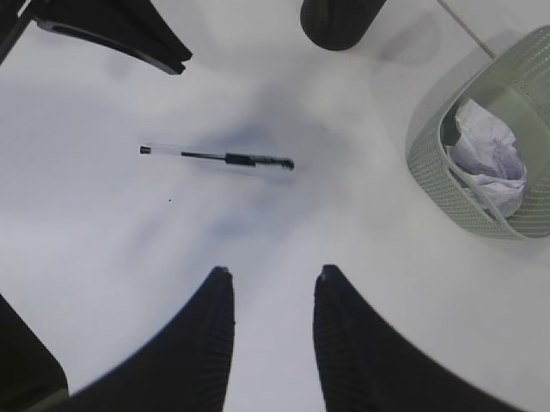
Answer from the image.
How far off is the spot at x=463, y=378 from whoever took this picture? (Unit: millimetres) 433 millimetres
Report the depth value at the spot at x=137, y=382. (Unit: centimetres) 6.7 centimetres
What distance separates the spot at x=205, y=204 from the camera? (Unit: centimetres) 42.9 centimetres
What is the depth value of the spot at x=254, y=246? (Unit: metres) 0.428 metres
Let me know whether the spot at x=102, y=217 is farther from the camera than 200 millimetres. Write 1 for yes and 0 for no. 1
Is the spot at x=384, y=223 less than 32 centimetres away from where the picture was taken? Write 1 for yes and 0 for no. 0
